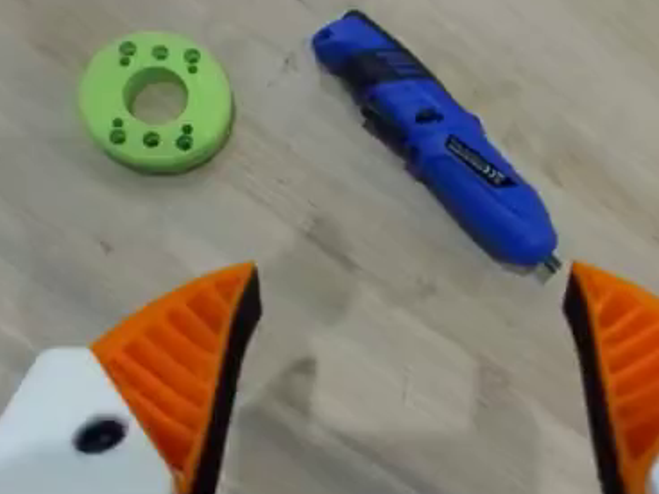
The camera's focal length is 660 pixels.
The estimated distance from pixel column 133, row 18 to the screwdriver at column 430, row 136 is 0.21 m.
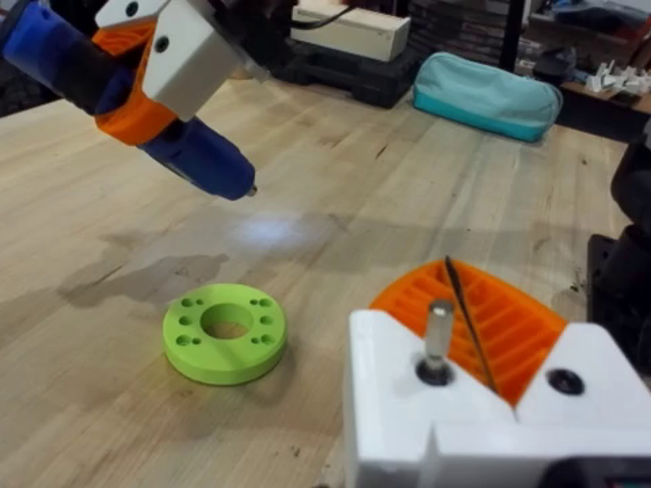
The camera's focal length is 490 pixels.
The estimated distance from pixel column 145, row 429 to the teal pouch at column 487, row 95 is 0.72 m.
